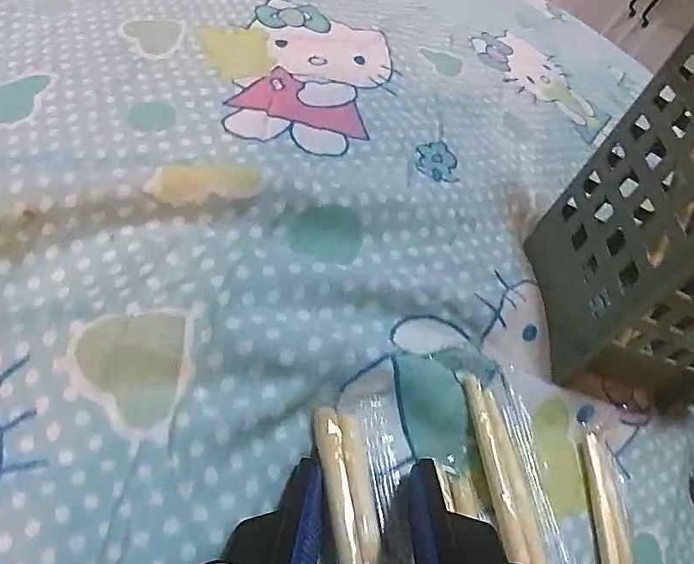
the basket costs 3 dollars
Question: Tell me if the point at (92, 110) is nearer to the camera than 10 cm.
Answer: No

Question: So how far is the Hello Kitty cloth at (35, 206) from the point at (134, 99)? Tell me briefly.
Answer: ~5.6 cm

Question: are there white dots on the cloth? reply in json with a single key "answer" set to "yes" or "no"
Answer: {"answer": "yes"}

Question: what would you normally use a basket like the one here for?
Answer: holding or storing things

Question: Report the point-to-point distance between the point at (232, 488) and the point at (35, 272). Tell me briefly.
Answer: roughly 7.0 cm

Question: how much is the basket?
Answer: 3 dollars

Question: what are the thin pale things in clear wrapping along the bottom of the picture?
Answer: wrapped pale sticks

